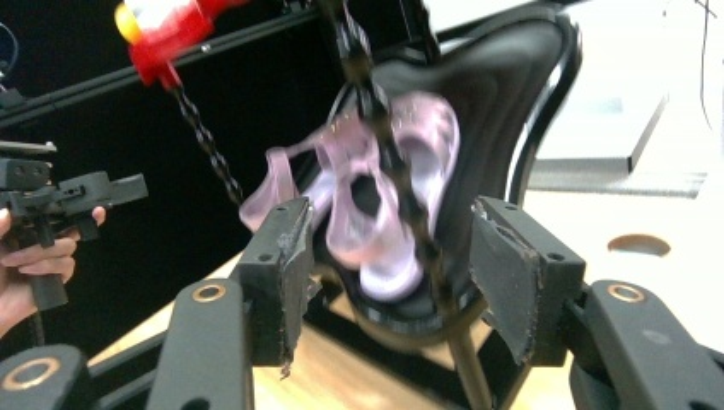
Say the depth of point (446,70).
Answer:
Estimated at 367 mm.
Estimate the distance from the camera to point (622,123).
Answer:
1438 mm.
Estimate the distance from the camera to point (94,351).
Answer:
It's about 1081 mm away.
At what distance from the camera does point (234,36) appear?
Answer:
Roughly 1201 mm from the viewpoint.
Which is farther out, point (490,146) or point (659,229)?
Answer:
Looks like point (659,229).
